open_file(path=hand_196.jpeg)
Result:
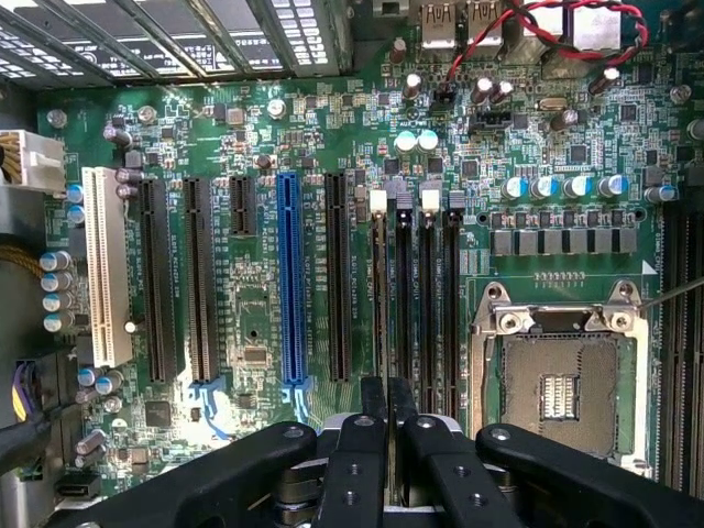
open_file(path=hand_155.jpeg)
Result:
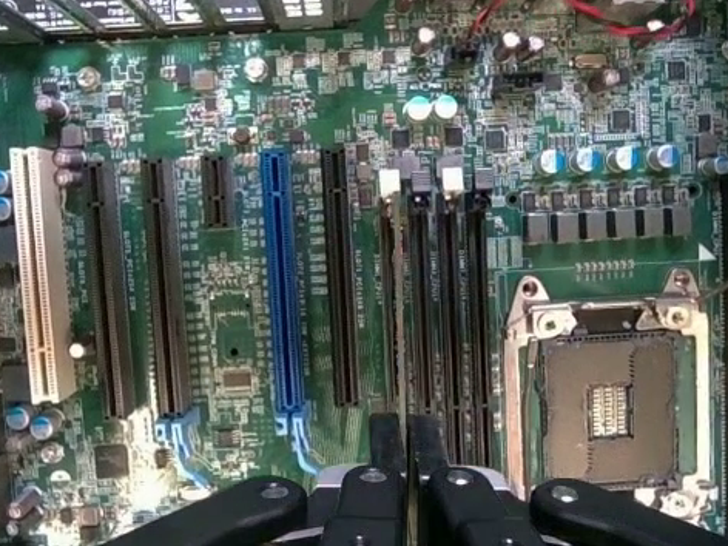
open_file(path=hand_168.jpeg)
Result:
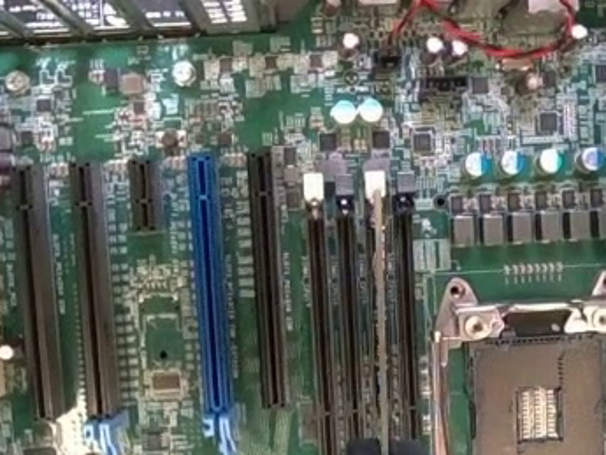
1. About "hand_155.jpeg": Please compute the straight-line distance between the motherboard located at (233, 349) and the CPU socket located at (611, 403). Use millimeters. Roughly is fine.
That's roughly 141 mm.
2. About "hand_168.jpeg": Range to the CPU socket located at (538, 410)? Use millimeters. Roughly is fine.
The CPU socket located at (538, 410) sits about 248 mm away.
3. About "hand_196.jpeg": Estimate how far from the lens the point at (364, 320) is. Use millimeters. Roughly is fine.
195 mm from the camera.
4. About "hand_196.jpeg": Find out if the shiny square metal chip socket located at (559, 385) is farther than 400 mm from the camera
Nope.
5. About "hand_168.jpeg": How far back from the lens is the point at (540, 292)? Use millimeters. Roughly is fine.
249 mm, roughly.
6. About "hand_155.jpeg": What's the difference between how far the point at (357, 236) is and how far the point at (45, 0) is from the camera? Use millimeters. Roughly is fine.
Looks like 41 mm.
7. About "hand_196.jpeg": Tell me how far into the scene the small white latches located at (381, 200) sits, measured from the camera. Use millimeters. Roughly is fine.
The camera is 173 mm from the small white latches located at (381, 200).
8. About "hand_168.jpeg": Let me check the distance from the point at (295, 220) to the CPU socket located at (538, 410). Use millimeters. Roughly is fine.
Somewhere around 113 mm.
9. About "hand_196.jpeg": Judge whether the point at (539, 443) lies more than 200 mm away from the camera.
Nope.
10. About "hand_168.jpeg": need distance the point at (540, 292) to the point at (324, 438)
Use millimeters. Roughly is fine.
~96 mm
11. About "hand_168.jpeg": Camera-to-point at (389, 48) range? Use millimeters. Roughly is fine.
I'd say 227 mm.
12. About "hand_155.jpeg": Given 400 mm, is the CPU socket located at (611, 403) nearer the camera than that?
Yep.
